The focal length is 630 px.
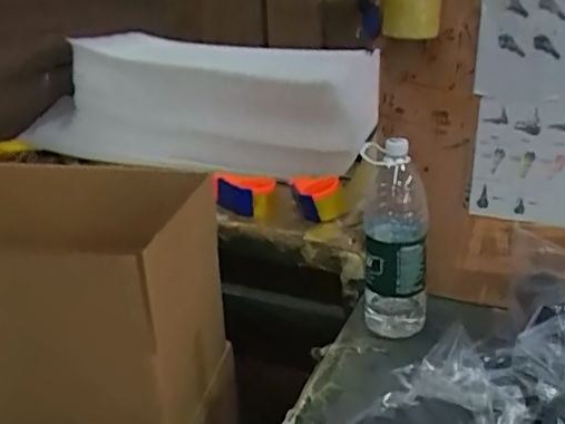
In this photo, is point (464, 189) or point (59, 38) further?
point (59, 38)

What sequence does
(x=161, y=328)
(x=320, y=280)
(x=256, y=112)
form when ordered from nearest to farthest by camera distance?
(x=161, y=328) < (x=320, y=280) < (x=256, y=112)

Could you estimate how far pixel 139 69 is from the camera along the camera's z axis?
1.577m

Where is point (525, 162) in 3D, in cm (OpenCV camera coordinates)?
(39.2, -8.0, 100.3)

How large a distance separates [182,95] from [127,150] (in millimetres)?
197

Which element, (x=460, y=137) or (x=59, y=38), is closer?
(x=460, y=137)

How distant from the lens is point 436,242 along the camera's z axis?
1088 mm

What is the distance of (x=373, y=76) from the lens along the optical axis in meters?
1.014

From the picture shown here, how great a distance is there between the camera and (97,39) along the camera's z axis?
1638 mm

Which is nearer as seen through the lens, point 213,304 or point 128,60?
point 213,304

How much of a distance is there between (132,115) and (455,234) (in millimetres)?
880

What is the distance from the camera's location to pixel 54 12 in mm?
1647

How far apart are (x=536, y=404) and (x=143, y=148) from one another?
108.5 cm

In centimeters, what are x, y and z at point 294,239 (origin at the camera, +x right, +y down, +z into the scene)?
(2.3, 5.2, 119.1)

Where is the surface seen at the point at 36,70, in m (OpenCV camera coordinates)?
(-0.629, -0.360, 1.632)

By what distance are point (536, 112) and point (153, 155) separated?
932mm

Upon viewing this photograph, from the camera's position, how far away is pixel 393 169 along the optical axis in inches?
36.81

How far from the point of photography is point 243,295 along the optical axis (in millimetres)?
1339

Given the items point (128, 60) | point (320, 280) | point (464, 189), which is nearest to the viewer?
point (464, 189)

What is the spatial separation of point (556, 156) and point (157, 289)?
637 millimetres

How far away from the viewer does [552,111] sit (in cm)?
92.5

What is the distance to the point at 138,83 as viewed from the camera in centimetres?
157.0

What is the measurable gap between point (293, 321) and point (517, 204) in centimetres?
52.4
